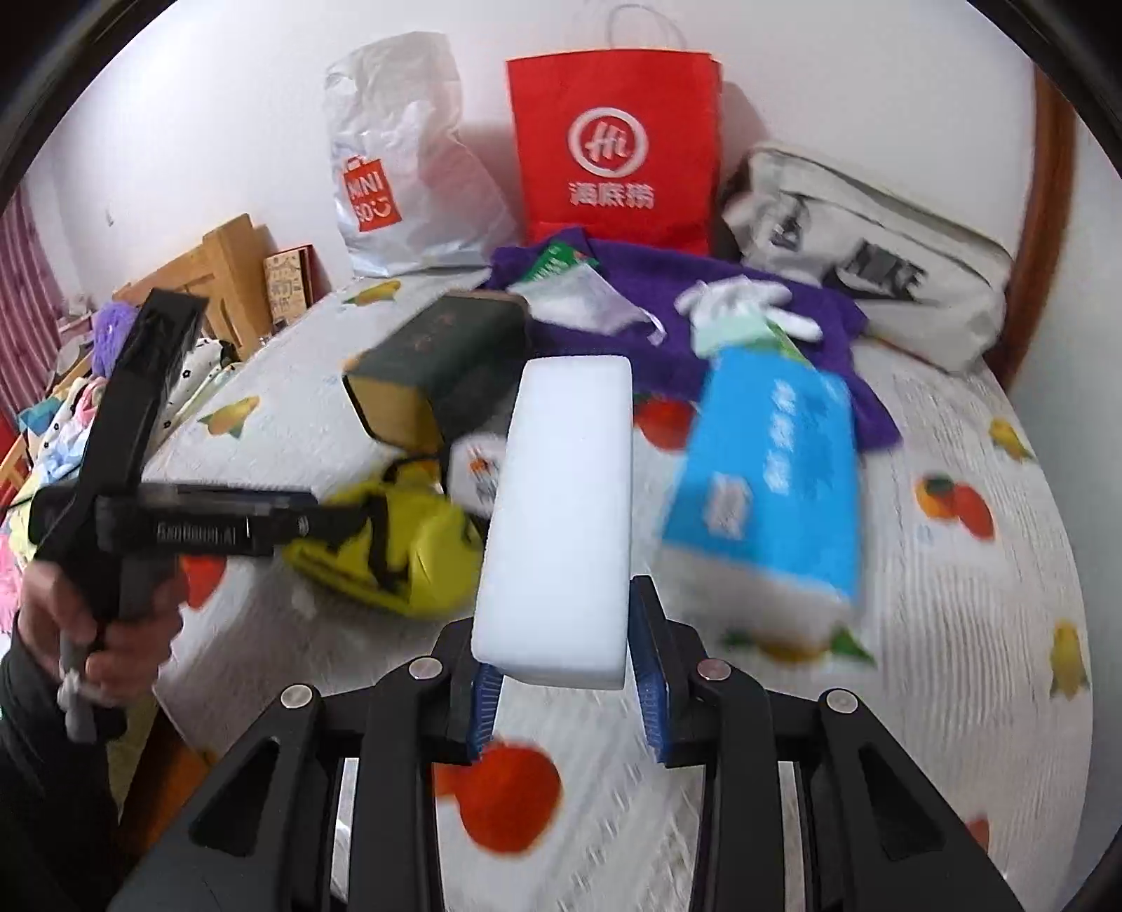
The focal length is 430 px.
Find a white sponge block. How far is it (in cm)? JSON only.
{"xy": [551, 606], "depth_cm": 8.3}
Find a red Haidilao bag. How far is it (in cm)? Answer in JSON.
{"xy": [617, 131], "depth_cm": 35.2}
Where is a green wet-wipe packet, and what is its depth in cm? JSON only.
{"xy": [559, 257], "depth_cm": 41.9}
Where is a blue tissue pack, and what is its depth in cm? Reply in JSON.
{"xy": [761, 530], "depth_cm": 15.7}
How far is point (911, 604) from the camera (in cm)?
18.0
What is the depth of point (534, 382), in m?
0.111
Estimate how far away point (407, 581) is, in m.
0.188
